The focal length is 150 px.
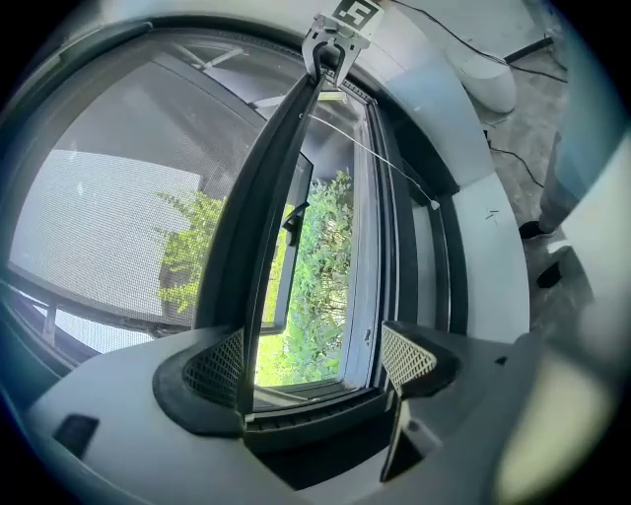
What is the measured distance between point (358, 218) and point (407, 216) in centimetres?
10.8

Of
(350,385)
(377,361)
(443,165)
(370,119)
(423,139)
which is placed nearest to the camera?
(377,361)

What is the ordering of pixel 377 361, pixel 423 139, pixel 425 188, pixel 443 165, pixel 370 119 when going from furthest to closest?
pixel 425 188 > pixel 443 165 > pixel 423 139 > pixel 370 119 > pixel 377 361

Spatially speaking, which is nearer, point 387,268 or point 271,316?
point 387,268

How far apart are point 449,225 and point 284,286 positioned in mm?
835

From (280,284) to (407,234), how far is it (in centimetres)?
39.2

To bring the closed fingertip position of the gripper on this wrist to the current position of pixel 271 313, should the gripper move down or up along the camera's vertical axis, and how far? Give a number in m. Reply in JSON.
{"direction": "down", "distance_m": 0.143}

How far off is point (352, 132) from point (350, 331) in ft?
2.03

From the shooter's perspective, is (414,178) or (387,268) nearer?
(387,268)

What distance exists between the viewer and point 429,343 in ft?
0.15

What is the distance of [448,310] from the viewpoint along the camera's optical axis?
0.51m

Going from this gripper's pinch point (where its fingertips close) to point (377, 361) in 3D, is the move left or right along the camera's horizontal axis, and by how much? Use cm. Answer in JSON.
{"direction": "right", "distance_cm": 6.7}

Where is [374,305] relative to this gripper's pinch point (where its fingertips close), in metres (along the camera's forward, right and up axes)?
(0.071, 0.067, -0.016)

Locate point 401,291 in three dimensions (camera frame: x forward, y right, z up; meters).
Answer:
(0.173, 0.110, -0.051)

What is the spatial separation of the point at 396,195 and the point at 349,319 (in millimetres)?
231

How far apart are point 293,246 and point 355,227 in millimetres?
241

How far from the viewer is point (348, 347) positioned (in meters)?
0.24

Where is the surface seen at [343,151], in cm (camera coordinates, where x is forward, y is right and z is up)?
(57.9, 11.9, 44.6)

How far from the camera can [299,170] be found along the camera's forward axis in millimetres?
568

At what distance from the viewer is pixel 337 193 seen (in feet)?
1.96

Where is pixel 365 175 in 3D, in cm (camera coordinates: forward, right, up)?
(31.9, 11.5, 18.2)

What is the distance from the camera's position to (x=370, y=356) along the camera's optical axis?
159 mm

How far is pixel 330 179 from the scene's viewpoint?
63.0cm

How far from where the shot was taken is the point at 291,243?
0.49 metres

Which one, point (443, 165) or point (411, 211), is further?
point (443, 165)

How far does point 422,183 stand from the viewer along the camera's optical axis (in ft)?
2.01

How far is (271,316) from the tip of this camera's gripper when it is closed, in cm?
39.9
